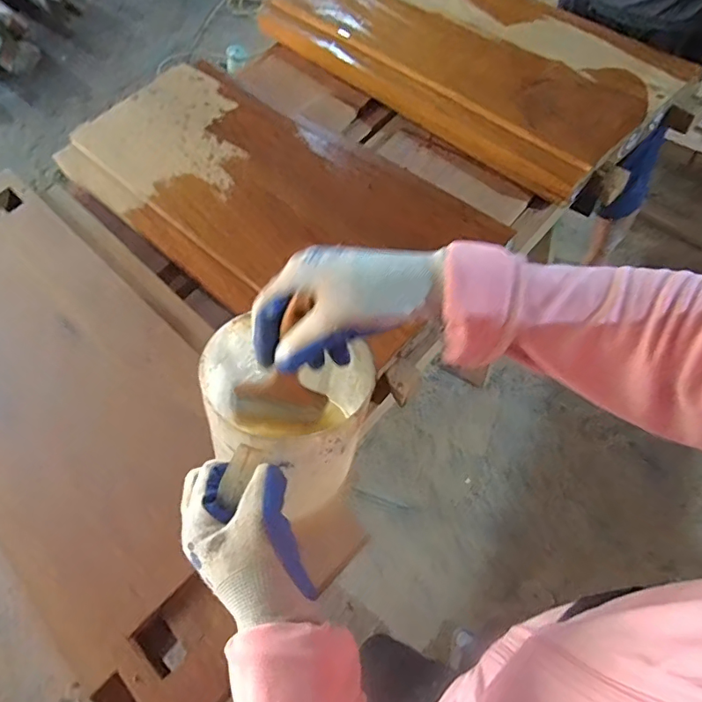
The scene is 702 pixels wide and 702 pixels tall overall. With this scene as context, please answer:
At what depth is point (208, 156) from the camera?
3.002 feet

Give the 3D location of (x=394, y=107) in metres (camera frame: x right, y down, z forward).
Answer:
(0.086, -0.487, 1.008)

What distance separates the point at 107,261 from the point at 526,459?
44.53 inches

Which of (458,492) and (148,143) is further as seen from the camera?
(458,492)

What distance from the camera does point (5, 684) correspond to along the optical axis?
4.318ft

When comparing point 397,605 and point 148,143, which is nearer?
point 148,143

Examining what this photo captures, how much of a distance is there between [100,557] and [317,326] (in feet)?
1.499

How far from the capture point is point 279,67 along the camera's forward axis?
1.109m

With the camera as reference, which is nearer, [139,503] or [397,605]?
[139,503]

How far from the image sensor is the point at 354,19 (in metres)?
1.084

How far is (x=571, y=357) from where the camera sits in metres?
0.330

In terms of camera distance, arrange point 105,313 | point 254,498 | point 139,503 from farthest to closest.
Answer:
point 105,313 → point 139,503 → point 254,498

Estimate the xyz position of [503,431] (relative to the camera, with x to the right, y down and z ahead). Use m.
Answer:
(0.422, 0.222, 1.405)

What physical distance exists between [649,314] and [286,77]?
1020 millimetres

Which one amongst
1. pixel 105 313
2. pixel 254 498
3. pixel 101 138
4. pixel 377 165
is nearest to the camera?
pixel 254 498

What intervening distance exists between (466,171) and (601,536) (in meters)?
0.983

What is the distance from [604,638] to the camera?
0.299m

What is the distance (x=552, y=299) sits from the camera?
328 mm

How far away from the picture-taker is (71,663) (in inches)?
21.99

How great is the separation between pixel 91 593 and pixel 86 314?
40.3cm

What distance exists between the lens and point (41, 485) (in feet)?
2.125

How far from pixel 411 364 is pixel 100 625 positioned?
1.595 ft

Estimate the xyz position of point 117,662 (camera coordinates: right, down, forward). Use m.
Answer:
(-0.256, 0.341, 0.552)
